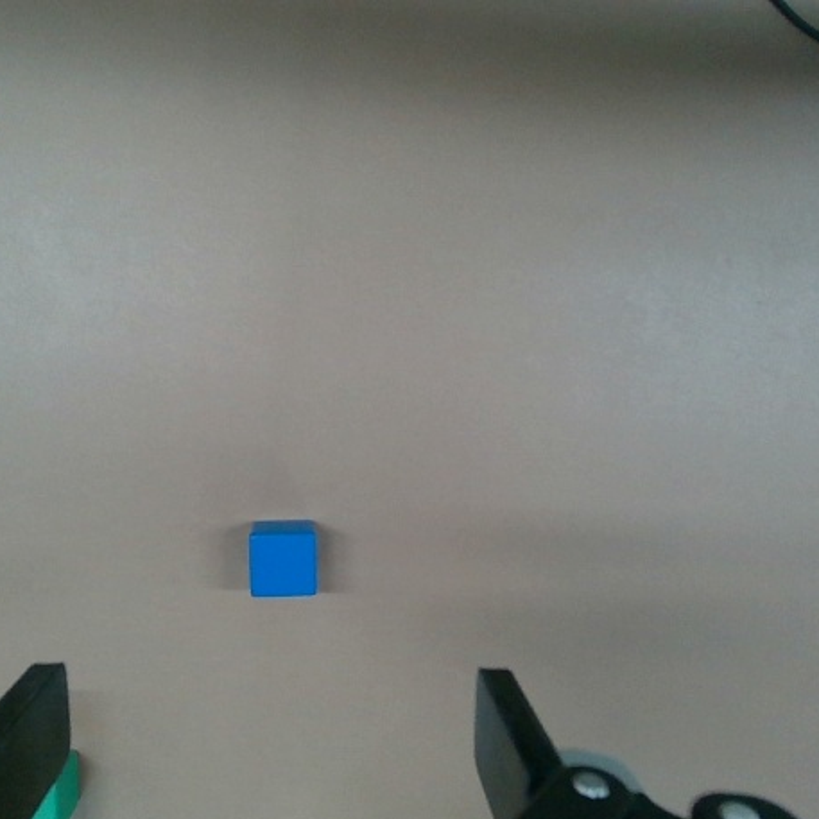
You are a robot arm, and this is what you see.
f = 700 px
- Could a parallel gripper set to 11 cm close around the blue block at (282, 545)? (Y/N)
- Y.
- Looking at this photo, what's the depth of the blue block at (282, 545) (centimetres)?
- About 52.8 cm.
